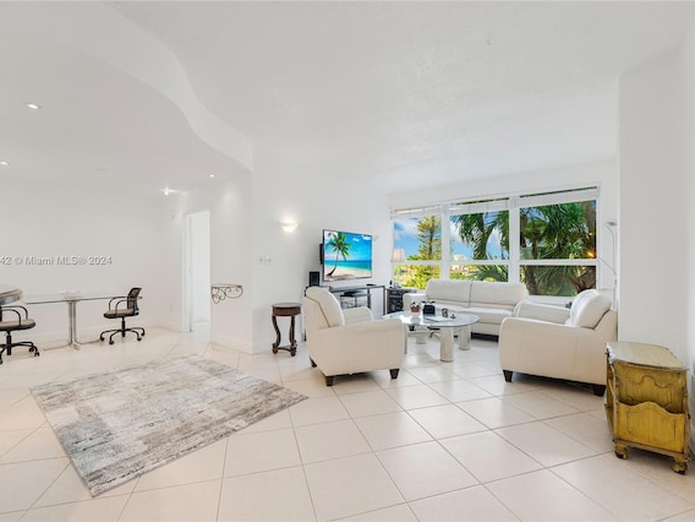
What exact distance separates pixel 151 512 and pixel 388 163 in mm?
4629

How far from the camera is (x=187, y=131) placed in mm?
3077

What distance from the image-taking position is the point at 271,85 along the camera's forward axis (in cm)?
284

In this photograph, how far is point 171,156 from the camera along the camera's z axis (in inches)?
149

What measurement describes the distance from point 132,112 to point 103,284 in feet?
14.0

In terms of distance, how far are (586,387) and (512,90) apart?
2838 millimetres

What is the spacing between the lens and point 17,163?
4.07 m

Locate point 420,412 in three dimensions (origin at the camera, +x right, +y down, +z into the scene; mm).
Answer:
(591, 1224, 2735)

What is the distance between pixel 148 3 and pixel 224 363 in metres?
3.47

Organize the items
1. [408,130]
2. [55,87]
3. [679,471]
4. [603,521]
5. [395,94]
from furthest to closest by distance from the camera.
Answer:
1. [408,130]
2. [395,94]
3. [55,87]
4. [679,471]
5. [603,521]

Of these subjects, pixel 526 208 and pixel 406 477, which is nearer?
pixel 406 477

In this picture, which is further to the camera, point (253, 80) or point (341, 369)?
point (341, 369)

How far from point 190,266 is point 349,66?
4.58 m

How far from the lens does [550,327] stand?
3.15 meters

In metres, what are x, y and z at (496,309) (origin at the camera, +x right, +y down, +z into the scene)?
(2.37, 0.77, 5.37)

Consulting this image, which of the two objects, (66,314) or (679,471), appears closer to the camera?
(679,471)

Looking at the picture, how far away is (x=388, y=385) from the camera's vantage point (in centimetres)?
332

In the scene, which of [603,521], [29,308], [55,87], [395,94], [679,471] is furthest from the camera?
[29,308]

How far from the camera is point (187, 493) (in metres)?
1.82

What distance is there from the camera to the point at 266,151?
4.55m

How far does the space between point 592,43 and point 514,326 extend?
92.8 inches

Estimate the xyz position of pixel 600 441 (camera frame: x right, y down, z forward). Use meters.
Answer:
(1.71, 1.22, 2.28)

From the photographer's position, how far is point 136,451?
7.23 ft
